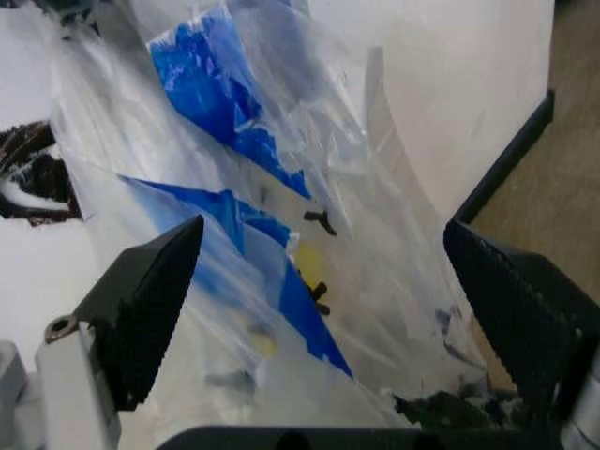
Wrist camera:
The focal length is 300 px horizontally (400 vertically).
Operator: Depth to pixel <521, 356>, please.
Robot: about 8.6 centimetres
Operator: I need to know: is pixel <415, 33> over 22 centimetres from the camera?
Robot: yes
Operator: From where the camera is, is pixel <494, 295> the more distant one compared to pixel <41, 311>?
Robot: no
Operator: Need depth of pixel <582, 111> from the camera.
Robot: about 59.1 centimetres
